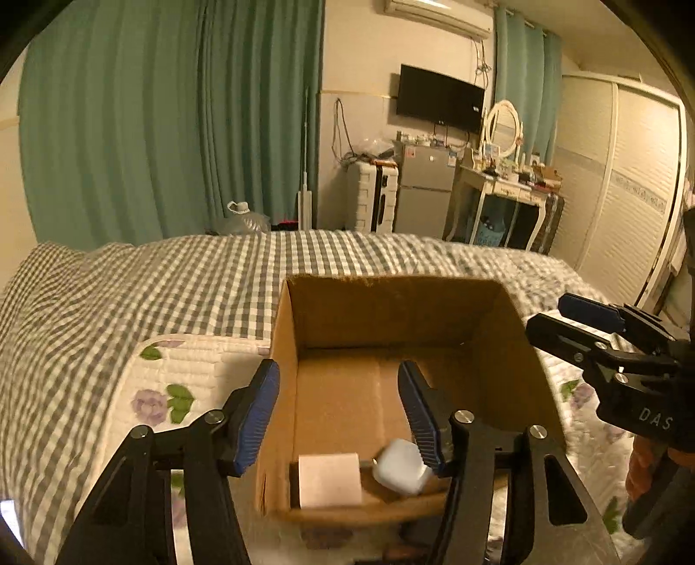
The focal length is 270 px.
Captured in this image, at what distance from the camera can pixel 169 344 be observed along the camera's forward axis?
0.267 m

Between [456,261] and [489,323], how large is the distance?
9.82 inches

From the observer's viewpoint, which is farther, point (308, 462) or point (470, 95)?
point (470, 95)

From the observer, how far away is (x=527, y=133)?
1539 mm

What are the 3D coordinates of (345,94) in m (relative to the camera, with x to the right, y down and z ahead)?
(0.041, -1.425, 1.492)

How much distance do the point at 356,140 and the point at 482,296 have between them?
6.045 feet

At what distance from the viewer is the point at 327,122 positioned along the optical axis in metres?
1.628

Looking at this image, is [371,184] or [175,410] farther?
[371,184]

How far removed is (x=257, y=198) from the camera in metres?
2.015

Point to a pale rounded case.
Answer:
[400, 467]

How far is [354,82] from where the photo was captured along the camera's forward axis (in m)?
1.429

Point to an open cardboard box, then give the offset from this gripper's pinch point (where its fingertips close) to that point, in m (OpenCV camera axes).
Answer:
[391,313], offset (0.052, -0.019, 0.138)

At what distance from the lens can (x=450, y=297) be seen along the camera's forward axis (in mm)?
257

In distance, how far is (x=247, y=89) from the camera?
1418 mm

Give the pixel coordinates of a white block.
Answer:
(330, 480)

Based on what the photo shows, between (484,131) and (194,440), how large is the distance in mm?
2291

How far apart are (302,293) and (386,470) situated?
172mm

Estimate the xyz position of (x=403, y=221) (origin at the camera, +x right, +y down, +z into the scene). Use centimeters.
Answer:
(44.0, -52.4, 175.8)

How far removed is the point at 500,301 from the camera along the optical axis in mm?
249
